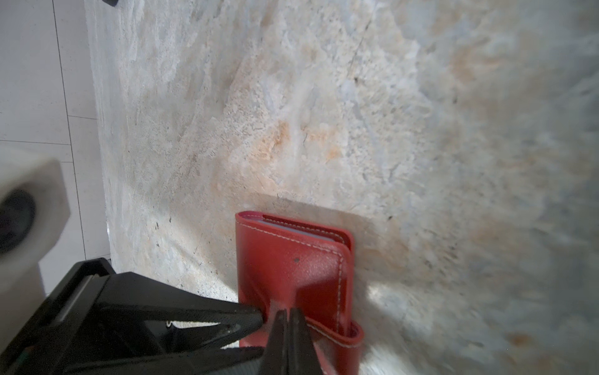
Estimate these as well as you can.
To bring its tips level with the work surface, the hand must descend 24 millimeters.
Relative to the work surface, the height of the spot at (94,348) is 82 millimeters.
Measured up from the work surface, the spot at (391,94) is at 0 millimeters.
